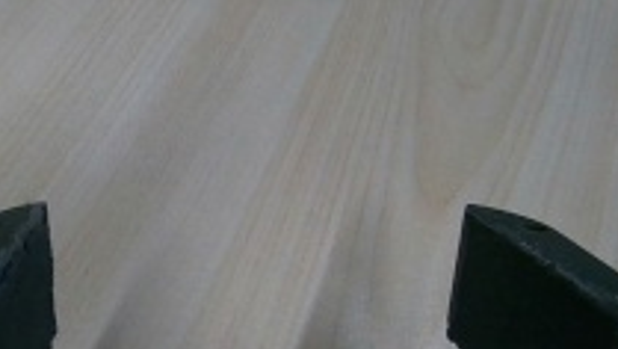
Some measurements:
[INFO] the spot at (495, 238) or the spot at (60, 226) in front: the spot at (495, 238)
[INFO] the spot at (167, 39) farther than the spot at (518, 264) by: 7 centimeters
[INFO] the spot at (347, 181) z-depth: 15 centimeters
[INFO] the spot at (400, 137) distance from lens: 16 centimeters
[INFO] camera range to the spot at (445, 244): 15 centimeters
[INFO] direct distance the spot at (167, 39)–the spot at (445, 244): 8 centimeters
